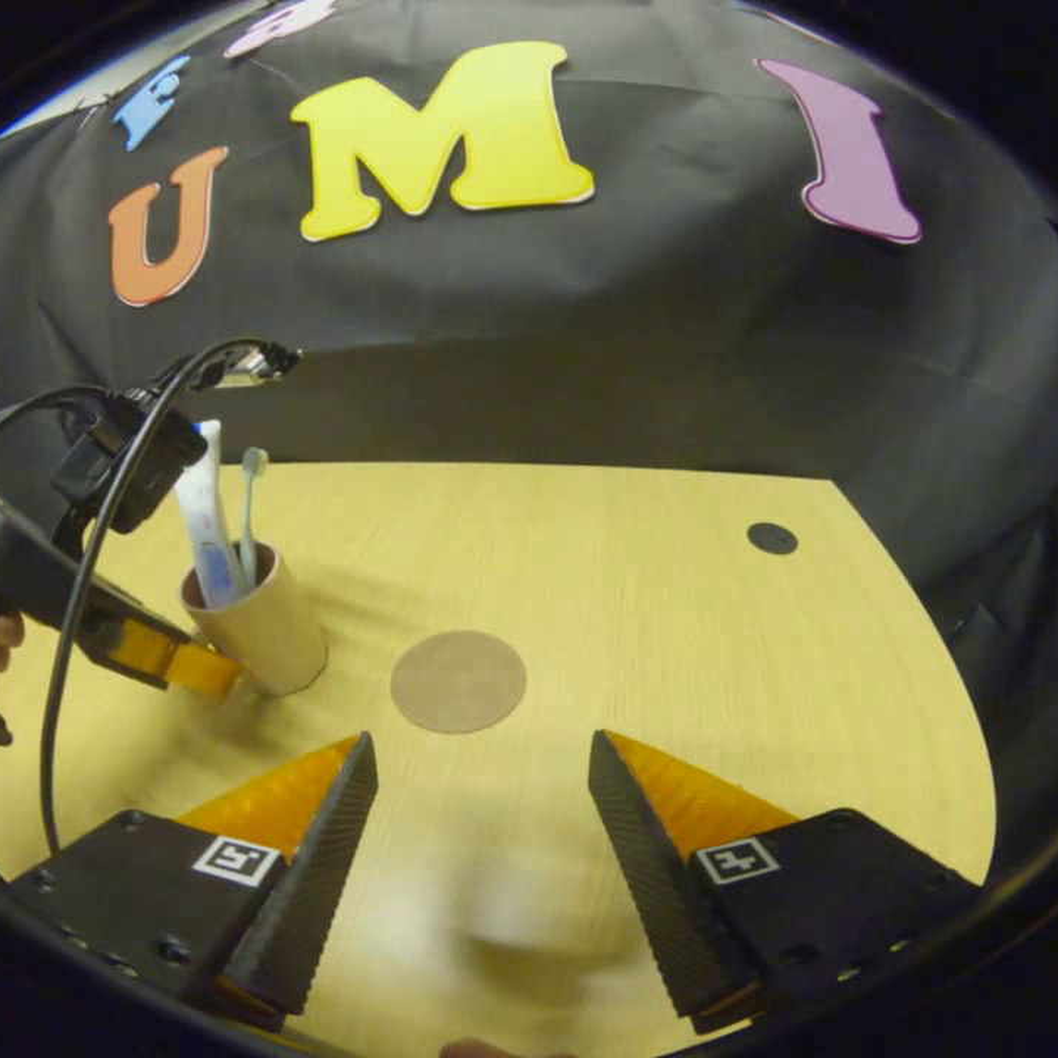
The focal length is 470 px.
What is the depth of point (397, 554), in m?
0.441
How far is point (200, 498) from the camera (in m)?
0.238
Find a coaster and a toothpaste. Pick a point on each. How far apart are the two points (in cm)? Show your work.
Coaster: at (462, 666), depth ≈ 32.8 cm
Toothpaste: at (221, 578), depth ≈ 25.7 cm
Offset in the image plane ≈ 16.5 cm
Depth offset = 32.8 - 25.7 = 7.1 cm
Total distance = √(offset in the image plane² + depth offset²) = √(16.5² + 7.1²) = 18.0 cm
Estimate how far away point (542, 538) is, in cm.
44.5
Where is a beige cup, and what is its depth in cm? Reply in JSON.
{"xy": [266, 629], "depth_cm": 27.4}
